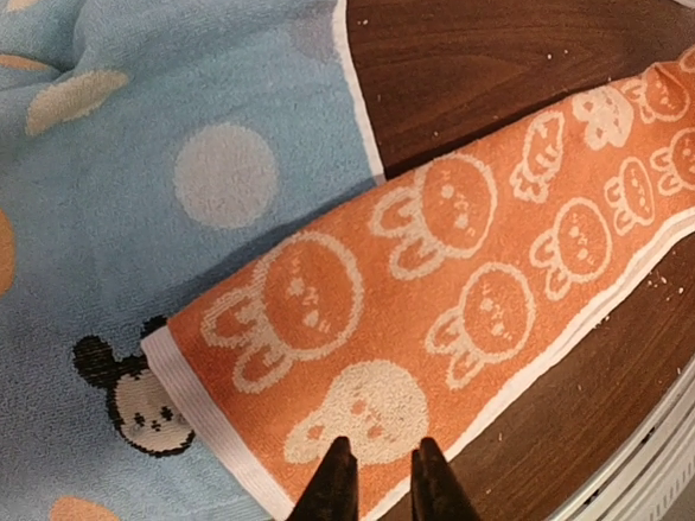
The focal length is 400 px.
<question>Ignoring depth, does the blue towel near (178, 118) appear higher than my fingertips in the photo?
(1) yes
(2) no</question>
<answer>(1) yes</answer>
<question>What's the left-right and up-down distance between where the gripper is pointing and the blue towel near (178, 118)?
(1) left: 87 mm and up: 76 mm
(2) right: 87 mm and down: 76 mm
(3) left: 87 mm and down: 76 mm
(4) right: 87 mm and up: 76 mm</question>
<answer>(1) left: 87 mm and up: 76 mm</answer>
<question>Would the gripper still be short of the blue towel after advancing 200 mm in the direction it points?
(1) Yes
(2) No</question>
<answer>(2) No</answer>
